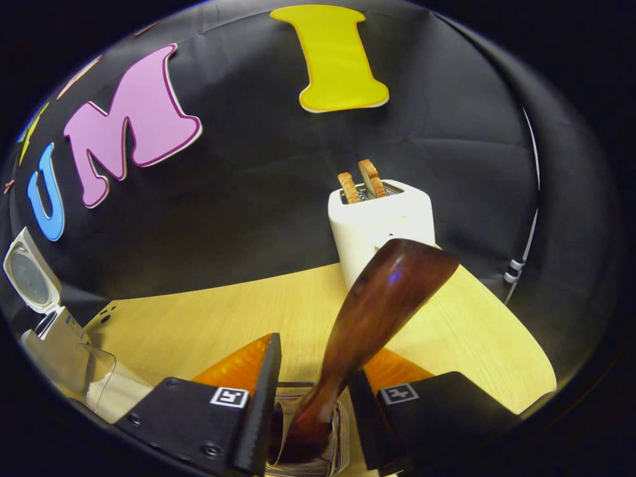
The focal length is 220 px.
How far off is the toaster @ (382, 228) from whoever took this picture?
Roughly 8.1in from the viewpoint.
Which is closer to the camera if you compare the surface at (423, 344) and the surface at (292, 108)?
The surface at (423, 344), by the look of it.
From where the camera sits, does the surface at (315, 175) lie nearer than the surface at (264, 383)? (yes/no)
No
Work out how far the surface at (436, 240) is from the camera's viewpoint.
It's about 15.9in away.
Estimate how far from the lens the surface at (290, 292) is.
15.2in or so.
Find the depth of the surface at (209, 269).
It's 17.1in away.
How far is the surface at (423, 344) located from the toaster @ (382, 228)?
About 6.2in.
